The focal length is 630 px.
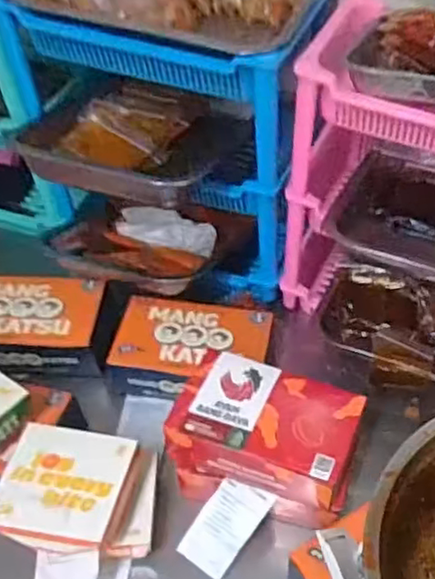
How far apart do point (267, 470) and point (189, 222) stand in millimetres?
390

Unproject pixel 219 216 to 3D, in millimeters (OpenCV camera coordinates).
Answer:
(8, -87, 866)

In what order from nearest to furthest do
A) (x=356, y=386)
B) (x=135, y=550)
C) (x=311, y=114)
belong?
(x=135, y=550)
(x=311, y=114)
(x=356, y=386)

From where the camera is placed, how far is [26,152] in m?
0.726

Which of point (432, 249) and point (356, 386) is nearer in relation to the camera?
point (432, 249)

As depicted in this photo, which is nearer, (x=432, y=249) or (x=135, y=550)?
(x=135, y=550)

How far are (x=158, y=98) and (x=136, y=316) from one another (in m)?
0.272

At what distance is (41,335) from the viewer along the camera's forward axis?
786 mm

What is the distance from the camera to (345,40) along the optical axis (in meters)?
0.681

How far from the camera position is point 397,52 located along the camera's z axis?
0.717 m

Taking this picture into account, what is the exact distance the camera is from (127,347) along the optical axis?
755mm

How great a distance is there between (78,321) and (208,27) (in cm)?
35.2

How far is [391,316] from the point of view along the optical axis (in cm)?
78.6

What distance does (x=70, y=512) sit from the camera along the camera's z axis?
1.883 feet

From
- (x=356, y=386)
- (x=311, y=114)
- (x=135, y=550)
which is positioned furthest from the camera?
(x=356, y=386)

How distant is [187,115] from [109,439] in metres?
0.447

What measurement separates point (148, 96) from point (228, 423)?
451 millimetres

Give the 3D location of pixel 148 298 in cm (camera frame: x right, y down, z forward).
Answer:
(-7.9, 1.7, 80.7)

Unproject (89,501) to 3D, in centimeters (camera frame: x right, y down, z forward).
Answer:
(-11.7, 19.7, 57.9)

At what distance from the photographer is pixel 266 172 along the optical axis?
28.68 inches

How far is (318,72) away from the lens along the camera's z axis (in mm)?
647

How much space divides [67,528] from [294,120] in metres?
0.461
